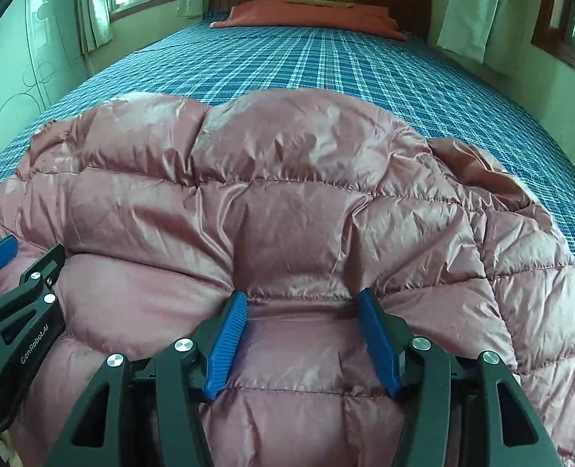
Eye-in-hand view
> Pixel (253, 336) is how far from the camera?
~10.2 centimeters
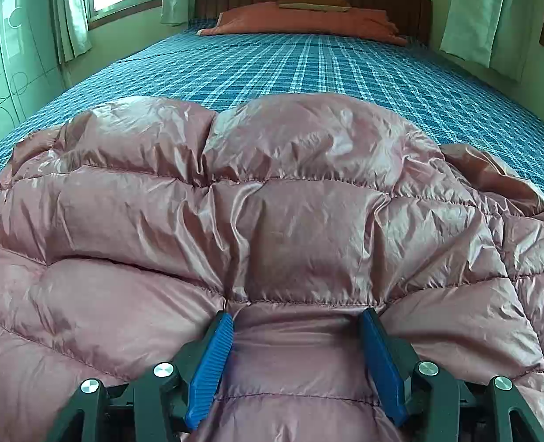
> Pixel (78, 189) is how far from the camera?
~12.7 centimeters
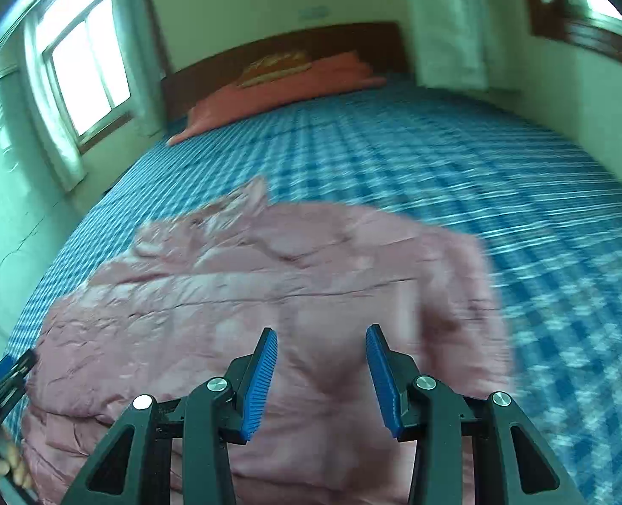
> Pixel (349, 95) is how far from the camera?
~85.3 centimeters
